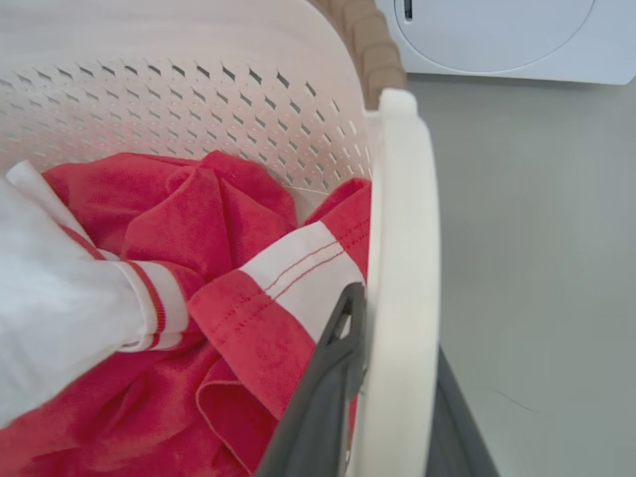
Report the depth value at pixel <573, 372>. Answer: Around 8.2 inches
Say the depth of pixel <577, 361>. Answer: Around 8.2 inches
In this picture, how far from the camera is pixel <629, 366>? Answer: Around 7.9 inches
Can you tell how far pixel <586, 369> is from the camera? Answer: Around 8.1 inches
Let me know the depth of pixel <609, 238>. Answer: Around 8.2 inches
Tell me the distance from the camera to pixel <604, 345>. Answer: Around 8.1 inches
